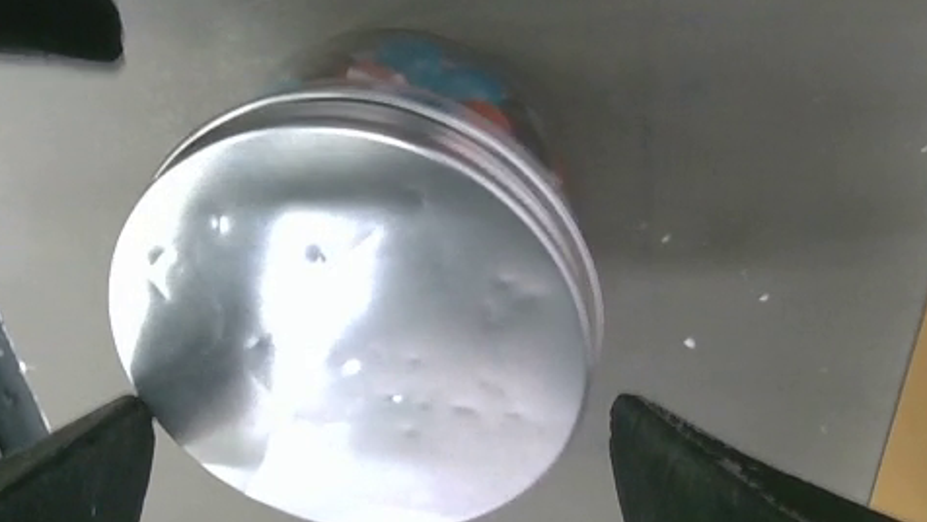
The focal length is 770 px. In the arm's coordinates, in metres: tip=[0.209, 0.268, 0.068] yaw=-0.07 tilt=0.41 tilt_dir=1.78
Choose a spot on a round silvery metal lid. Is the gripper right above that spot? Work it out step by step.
Round silvery metal lid: pixel (349, 328)
Going straight down, the gripper lands at: (380, 417)
Error right in the image ≈ -0.003 m
Error up in the image ≈ 0.028 m
Image right, in the arm's axes = (cos(yaw), sin(yaw)) = (cos(-0.07), sin(-0.07)) = (0.998, -0.070)
Image up, in the arm's axes = (-sin(yaw), cos(yaw)) = (0.070, 0.998)
Move = error right × image right + error up × image up = -0.003 × (0.998, -0.070) + 0.028 × (0.070, 0.998) = (-0.001, 0.028) m
Goal = tip + move = (0.209, 0.268) + (-0.001, 0.028) = (0.208, 0.296) m
Distance to move = √((-0.001)² + 0.028²) = 0.028 m
Lined up (within 0.02 m)? 0.028 ≥ 0.02, so no
